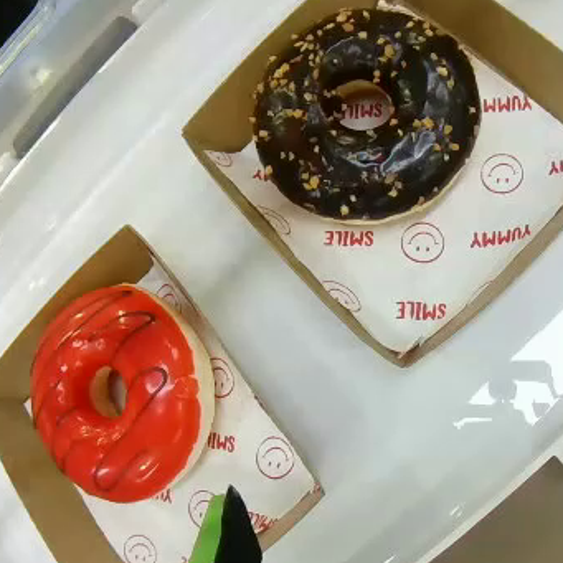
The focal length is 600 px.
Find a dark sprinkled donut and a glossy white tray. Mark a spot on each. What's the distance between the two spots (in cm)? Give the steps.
Dark sprinkled donut: at (344, 172), depth: about 22.3 cm
Glossy white tray: at (415, 451), depth: about 23.3 cm
Gap in the image plane: about 11.3 cm
Depth gap = 23.3 - 22.3 = 1.0 cm
Distance = sqrt(gap in the image plane^2 + depth gap^2) = sqrt(11.3^2 + 1.0^2) = 11.3 cm
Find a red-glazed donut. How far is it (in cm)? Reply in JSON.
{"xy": [124, 456], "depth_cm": 22.8}
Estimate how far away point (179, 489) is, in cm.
25.4
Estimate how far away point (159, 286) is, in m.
0.262
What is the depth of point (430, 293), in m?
0.232
